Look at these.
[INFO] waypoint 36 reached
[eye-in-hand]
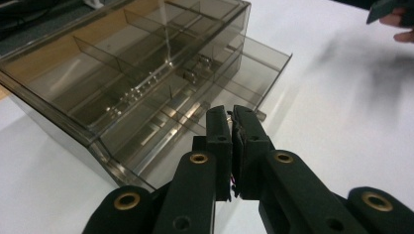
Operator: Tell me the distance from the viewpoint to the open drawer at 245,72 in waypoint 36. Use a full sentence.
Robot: The camera is separated from the open drawer at 245,72 in waypoint 36 by 33.3 cm.
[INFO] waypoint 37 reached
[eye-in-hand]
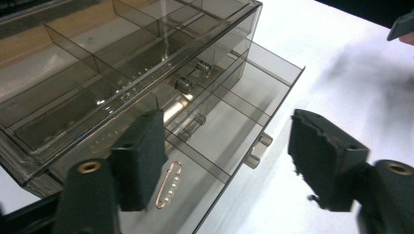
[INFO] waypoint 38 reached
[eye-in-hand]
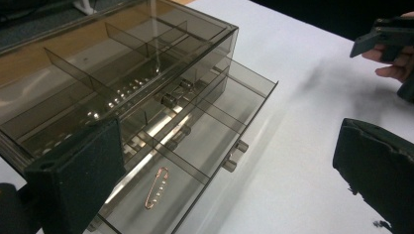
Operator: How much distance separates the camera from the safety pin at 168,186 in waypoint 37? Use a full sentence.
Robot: The safety pin at 168,186 in waypoint 37 appears at a camera distance of 19.9 cm.
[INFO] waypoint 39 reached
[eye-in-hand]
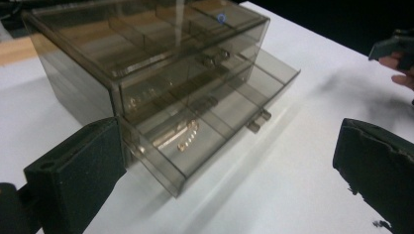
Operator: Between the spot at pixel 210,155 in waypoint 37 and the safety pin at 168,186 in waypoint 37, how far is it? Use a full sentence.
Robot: The segment joining the safety pin at 168,186 in waypoint 37 and the spot at pixel 210,155 in waypoint 37 has a length of 5.2 cm.
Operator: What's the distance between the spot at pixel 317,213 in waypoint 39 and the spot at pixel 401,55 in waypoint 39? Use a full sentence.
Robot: Taking depth into account, the spot at pixel 317,213 in waypoint 39 and the spot at pixel 401,55 in waypoint 39 are 28.9 cm apart.
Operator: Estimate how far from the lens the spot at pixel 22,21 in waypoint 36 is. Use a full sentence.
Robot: The camera is separated from the spot at pixel 22,21 in waypoint 36 by 141.6 cm.
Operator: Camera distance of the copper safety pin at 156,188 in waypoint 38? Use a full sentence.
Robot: Seen from the camera, the copper safety pin at 156,188 in waypoint 38 lies at a depth of 22.2 cm.
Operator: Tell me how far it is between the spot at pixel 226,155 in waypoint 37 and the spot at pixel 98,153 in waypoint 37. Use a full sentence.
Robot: The actual distance between the spot at pixel 226,155 in waypoint 37 and the spot at pixel 98,153 in waypoint 37 is close to 13.8 cm.
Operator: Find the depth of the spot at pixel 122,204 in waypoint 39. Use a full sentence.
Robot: The distance between the lens and the spot at pixel 122,204 in waypoint 39 is 19.3 cm.
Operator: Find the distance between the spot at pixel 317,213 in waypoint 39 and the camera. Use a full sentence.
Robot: Seen from the camera, the spot at pixel 317,213 in waypoint 39 lies at a depth of 22.0 cm.
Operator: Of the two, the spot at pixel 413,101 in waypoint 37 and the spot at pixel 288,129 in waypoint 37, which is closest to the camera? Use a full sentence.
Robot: From the camera's viewpoint, the closer of the spot at pixel 413,101 in waypoint 37 and the spot at pixel 288,129 in waypoint 37 is the spot at pixel 288,129 in waypoint 37.
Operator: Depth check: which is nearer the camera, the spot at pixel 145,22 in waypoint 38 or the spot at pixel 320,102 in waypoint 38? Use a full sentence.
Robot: Out of the spot at pixel 145,22 in waypoint 38 and the spot at pixel 320,102 in waypoint 38, closest to the camera is the spot at pixel 145,22 in waypoint 38.
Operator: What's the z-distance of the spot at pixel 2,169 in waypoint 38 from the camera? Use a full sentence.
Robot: Measured from the camera, the spot at pixel 2,169 in waypoint 38 is 21.6 cm away.
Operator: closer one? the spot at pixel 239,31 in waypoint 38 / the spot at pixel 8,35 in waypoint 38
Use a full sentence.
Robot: Measured from the camera, the closer of the spot at pixel 239,31 in waypoint 38 and the spot at pixel 8,35 in waypoint 38 is the spot at pixel 239,31 in waypoint 38.
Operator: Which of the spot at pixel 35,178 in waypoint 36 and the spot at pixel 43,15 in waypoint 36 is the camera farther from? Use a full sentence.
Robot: Between the spot at pixel 35,178 in waypoint 36 and the spot at pixel 43,15 in waypoint 36, the more distant from the lens is the spot at pixel 43,15 in waypoint 36.
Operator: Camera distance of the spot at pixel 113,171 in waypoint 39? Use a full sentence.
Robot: The spot at pixel 113,171 in waypoint 39 has a depth from the camera of 8.0 cm.
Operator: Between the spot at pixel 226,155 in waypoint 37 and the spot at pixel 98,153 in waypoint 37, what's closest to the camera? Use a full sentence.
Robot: Comparing the spot at pixel 226,155 in waypoint 37 and the spot at pixel 98,153 in waypoint 37, the smaller distance from the camera belongs to the spot at pixel 98,153 in waypoint 37.
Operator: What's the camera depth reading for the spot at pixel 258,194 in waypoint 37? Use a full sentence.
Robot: Along the camera's viewing axis, the spot at pixel 258,194 in waypoint 37 is 20.5 cm out.
